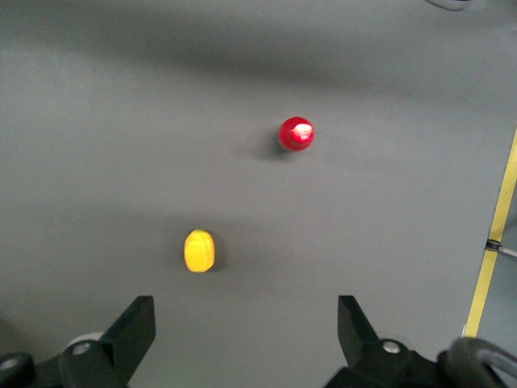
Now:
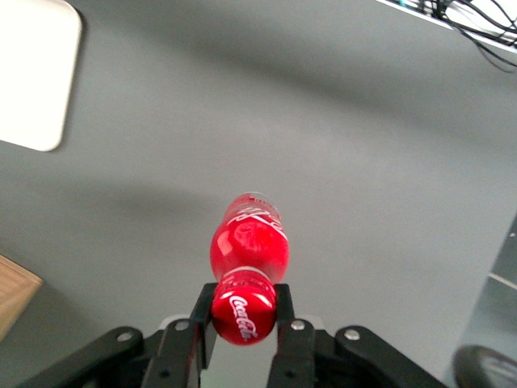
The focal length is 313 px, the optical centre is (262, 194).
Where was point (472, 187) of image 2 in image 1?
[439, 149]
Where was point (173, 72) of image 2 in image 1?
[77, 77]
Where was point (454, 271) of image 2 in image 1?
[439, 251]
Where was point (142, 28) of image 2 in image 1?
[39, 38]
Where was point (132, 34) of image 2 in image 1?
[30, 45]
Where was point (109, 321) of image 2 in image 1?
[61, 346]
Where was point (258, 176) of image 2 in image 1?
[185, 172]
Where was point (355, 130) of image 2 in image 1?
[283, 105]
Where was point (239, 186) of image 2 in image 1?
[167, 186]
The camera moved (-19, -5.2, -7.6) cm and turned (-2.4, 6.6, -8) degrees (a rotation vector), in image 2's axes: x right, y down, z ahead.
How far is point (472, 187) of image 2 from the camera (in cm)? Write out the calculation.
Match in image 1: (439, 149)
Lens distortion: small
Without the rotation = (439, 149) rotated by (2.4, -6.6, 8) degrees = (400, 160)
Parallax in x = 400 − 472 = -72 px
Pixels from centre = 400 − 262 = 138 px
Depth = (focal length × move right − pixels from centre × move ahead) / parallax = (313 × (-19) − 138 × (-7.6)) / (-72) = (-5947 − (-1048.8)) / (-72) = -4898.2 / (-72) = 68.0 cm
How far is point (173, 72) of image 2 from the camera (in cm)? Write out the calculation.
Match in image 1: (77, 77)
Lens distortion: small
Without the rotation = (77, 77) rotated by (2.4, -6.6, 8) degrees = (42, 22)
Parallax in x = 42 − 173 = -131 px
Pixels from centre = 42 − 262 = -220 px
Depth = (focal length × move right − pixels from centre × move ahead) / parallax = (313 × (-19) − (-220) × (-7.6)) / (-131) = (-5947 − 1672) / (-131) = -7619 / (-131) = 58.2 cm
